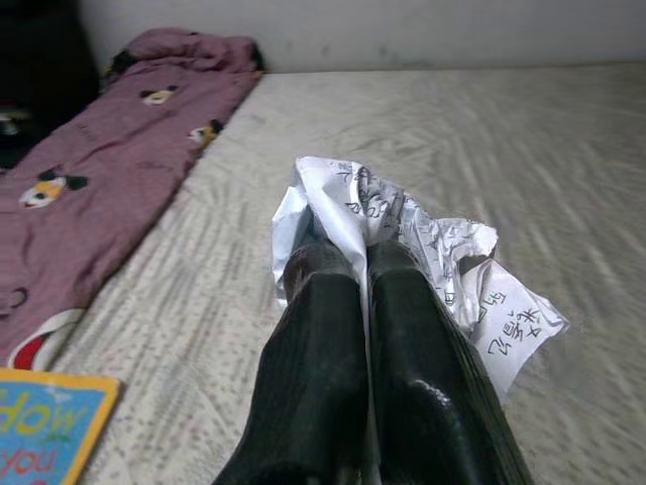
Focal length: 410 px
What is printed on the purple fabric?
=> Cartoon dog-like faces
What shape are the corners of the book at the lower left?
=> Rounded
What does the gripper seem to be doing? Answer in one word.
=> Grasping
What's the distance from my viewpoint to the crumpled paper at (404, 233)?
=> I'd say 0.114m.
